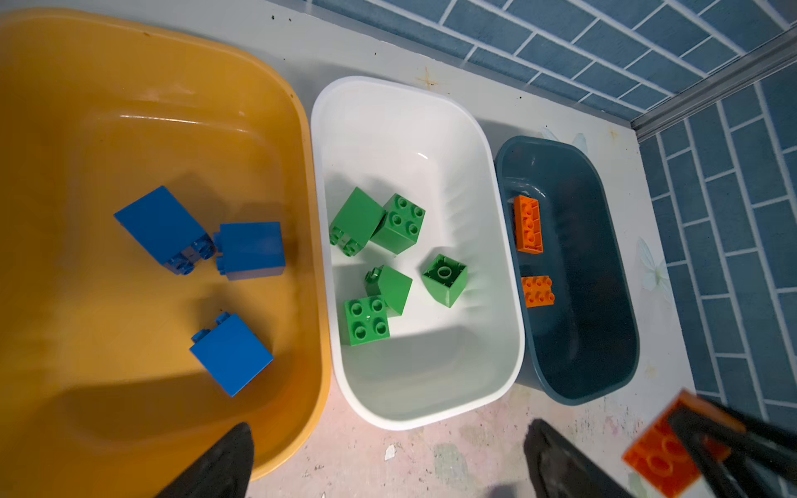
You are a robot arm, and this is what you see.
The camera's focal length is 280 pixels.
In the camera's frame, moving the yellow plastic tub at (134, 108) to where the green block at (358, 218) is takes 15.6 cm right, 7.0 cm down and 2.9 cm forward.
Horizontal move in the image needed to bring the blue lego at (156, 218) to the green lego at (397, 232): right.
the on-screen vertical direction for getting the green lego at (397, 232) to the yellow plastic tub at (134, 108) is up
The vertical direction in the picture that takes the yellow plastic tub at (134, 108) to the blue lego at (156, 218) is down.
